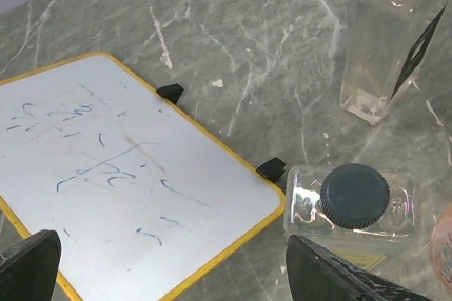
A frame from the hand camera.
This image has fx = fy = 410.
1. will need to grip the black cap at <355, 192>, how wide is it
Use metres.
around 0.035 metres
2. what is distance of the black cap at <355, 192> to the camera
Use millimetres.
around 222 millimetres
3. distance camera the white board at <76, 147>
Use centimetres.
around 38.8 centimetres
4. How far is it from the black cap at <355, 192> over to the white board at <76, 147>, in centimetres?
around 25.6 centimetres
